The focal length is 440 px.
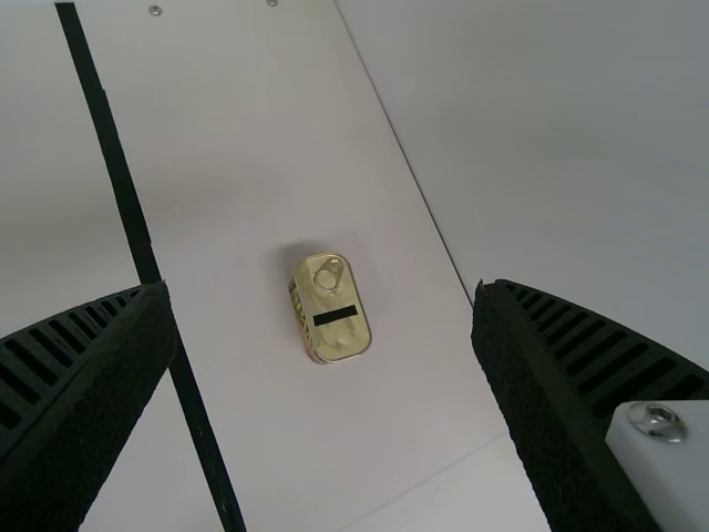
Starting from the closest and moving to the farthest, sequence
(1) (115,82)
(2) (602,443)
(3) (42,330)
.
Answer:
(2) (602,443)
(3) (42,330)
(1) (115,82)

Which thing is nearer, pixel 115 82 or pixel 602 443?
pixel 602 443

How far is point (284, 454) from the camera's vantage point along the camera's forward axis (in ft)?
1.309

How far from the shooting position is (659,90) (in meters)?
0.270

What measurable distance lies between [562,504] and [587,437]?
1.3 cm

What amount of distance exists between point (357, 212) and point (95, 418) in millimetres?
428

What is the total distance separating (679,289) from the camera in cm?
29.6

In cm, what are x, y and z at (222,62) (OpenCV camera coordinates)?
(-15.4, -23.5, 50.1)

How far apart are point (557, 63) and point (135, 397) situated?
35.6 centimetres

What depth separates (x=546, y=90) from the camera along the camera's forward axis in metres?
0.341

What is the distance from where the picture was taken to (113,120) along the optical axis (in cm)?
44.5

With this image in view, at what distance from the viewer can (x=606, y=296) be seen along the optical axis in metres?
0.348

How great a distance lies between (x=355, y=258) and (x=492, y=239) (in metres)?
0.145

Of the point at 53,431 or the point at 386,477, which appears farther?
the point at 386,477

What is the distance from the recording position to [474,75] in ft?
1.320

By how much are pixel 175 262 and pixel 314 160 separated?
18.9 centimetres

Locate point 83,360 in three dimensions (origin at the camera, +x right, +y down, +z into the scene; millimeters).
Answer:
(-51, 18, 81)

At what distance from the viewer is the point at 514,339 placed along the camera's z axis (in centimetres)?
8.8

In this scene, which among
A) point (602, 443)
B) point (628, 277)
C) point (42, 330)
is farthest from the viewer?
point (628, 277)

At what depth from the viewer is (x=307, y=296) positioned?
15.85 inches

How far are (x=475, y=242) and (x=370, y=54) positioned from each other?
27.2cm

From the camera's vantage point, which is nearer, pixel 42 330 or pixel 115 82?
pixel 42 330

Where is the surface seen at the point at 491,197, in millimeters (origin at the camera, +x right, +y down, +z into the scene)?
(134, -67, 430)
